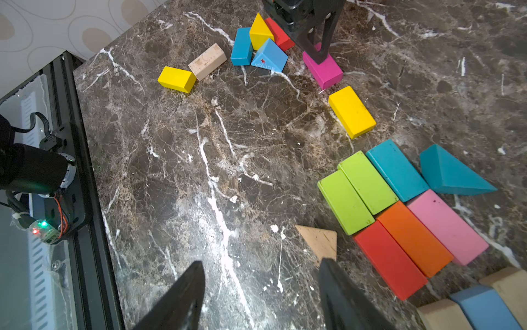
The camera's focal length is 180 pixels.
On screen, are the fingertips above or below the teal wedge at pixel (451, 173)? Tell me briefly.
The fingertips appear below the teal wedge at pixel (451, 173) in the image.
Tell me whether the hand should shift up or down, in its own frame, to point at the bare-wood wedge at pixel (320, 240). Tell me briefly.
Move the gripper down.
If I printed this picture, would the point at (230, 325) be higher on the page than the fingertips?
No.
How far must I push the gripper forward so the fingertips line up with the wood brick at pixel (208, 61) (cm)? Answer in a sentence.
Measured along the approach axis, the fingertips are short of the wood brick at pixel (208, 61) by 27.7 cm.
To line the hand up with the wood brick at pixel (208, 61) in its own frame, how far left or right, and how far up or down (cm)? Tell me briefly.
You'd move 9.2 cm left and 9.2 cm up.
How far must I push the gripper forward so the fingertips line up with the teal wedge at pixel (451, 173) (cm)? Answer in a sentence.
Measured along the approach axis, the fingertips are short of the teal wedge at pixel (451, 173) by 8.8 cm.
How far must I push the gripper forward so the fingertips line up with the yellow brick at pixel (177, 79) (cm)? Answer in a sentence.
Measured along the approach axis, the fingertips are short of the yellow brick at pixel (177, 79) by 26.9 cm.
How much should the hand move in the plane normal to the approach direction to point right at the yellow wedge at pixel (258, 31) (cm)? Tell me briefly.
Go 0.9 cm left and 13.0 cm up.
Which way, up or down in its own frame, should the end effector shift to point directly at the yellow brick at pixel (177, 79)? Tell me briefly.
The gripper should go up.
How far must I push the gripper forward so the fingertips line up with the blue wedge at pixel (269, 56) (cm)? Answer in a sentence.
Measured along the approach axis, the fingertips are short of the blue wedge at pixel (269, 56) by 24.5 cm.
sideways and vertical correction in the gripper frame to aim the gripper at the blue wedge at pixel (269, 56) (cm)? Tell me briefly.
You'd move 0.7 cm right and 9.7 cm up.
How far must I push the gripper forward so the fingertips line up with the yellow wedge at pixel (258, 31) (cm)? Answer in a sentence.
Measured along the approach axis, the fingertips are short of the yellow wedge at pixel (258, 31) by 26.8 cm.
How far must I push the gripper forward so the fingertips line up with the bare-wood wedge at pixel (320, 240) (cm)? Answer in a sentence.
Measured along the approach axis, the fingertips are short of the bare-wood wedge at pixel (320, 240) by 6.8 cm.
